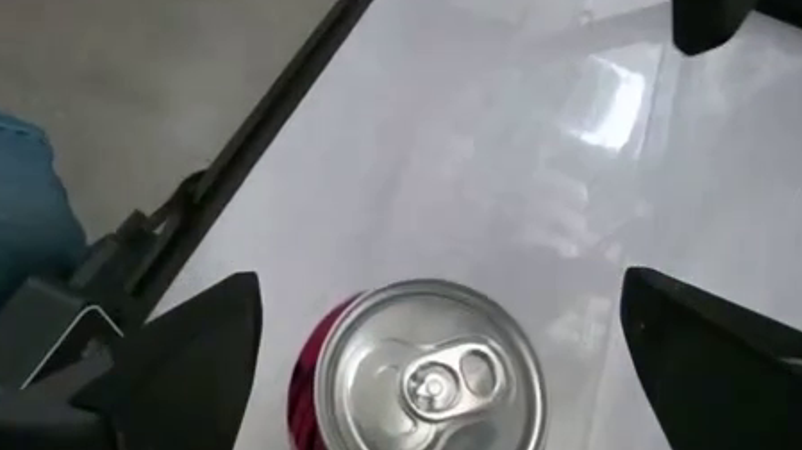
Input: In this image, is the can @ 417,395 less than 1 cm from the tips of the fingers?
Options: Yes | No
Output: No
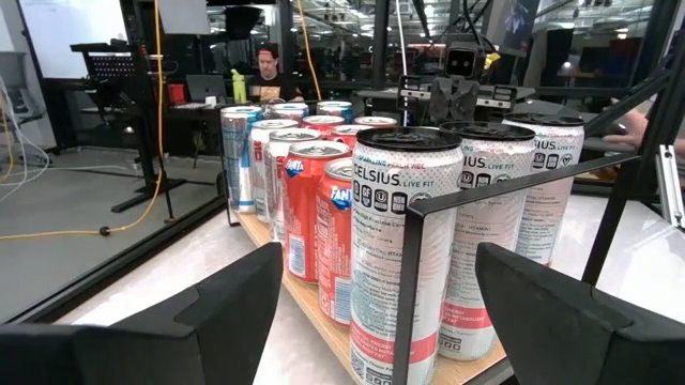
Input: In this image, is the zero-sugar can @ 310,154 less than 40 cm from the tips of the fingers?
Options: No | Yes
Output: Yes
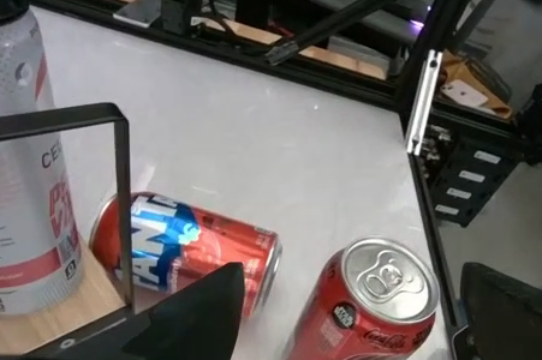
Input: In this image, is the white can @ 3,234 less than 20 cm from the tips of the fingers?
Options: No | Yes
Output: Yes
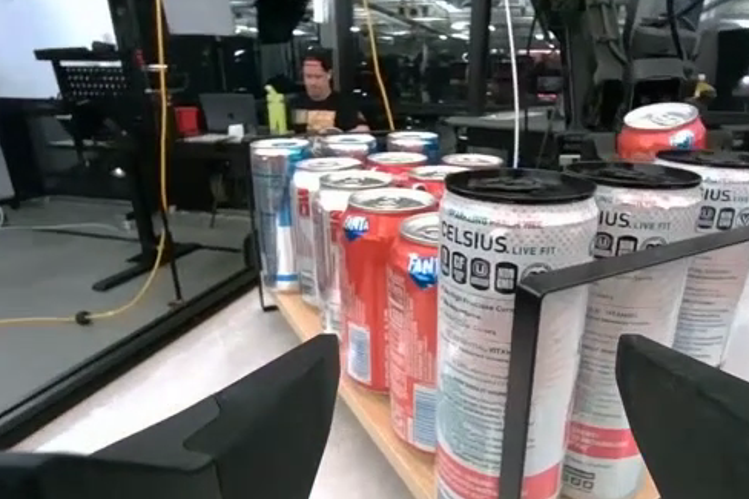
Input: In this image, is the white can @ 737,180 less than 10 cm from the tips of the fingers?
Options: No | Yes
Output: No
